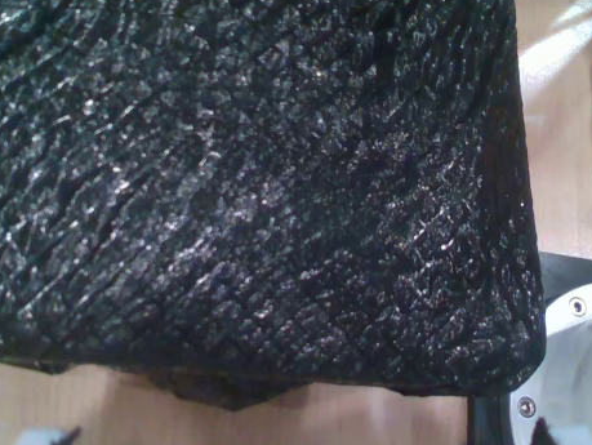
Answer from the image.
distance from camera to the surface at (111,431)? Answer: 29.7 centimetres, roughly.
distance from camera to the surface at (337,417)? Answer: 32.2 centimetres, roughly.
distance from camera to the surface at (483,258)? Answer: 24.8 centimetres, roughly.
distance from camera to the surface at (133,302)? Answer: 21.2 centimetres, roughly.
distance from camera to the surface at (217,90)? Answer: 24.0 centimetres, roughly.
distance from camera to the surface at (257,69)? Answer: 24.7 centimetres, roughly.
